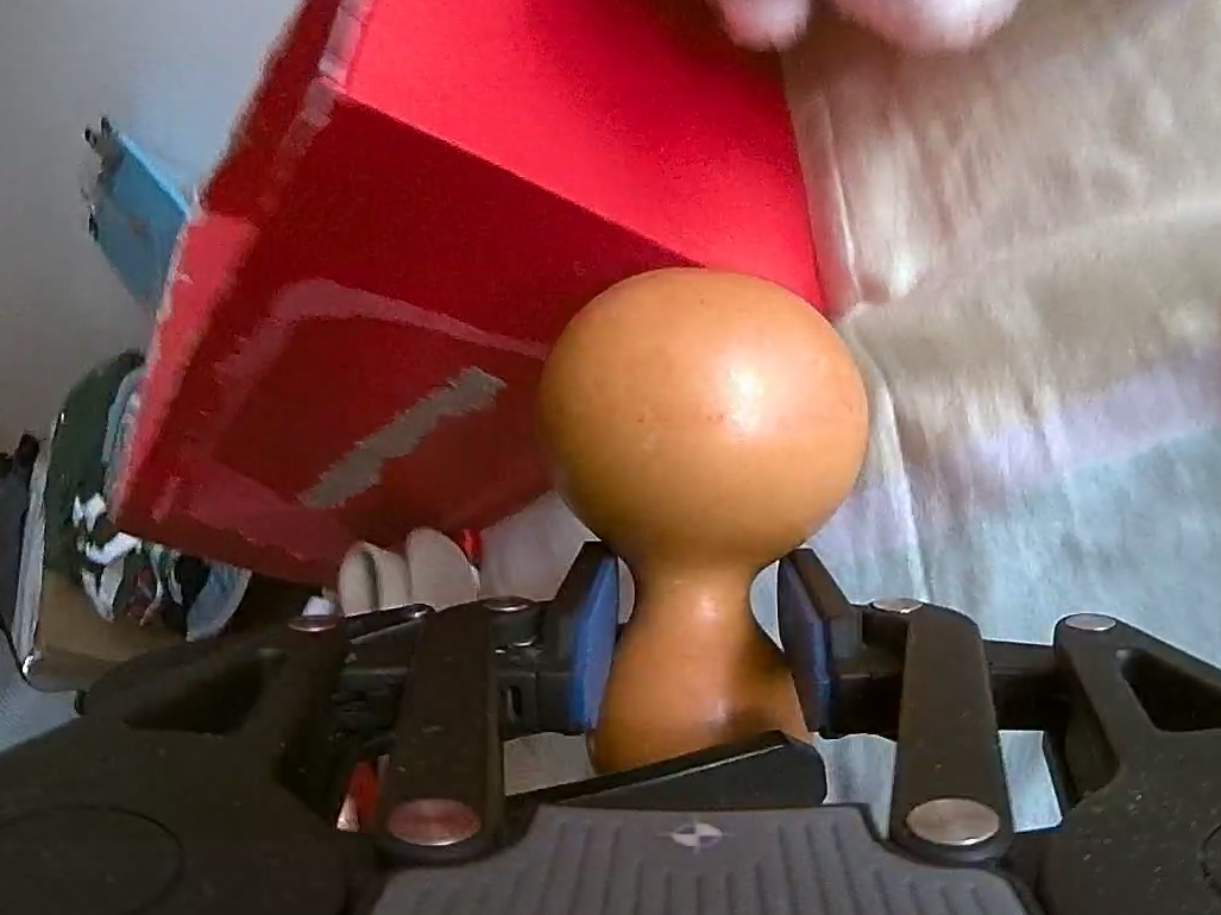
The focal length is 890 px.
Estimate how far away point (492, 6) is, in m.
0.182
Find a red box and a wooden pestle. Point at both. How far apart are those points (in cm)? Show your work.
Red box: pixel (491, 121), depth ≈ 16.6 cm
Wooden pestle: pixel (702, 405), depth ≈ 11.7 cm
Gap across the image ≈ 6.6 cm
Depth gap = 16.6 − 11.7 = 4.9 cm
Distance = √(gap across the image² + depth gap²) = √(6.6² + 4.9²) = 8.2 cm
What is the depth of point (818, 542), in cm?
19.5
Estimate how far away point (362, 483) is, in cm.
27.5
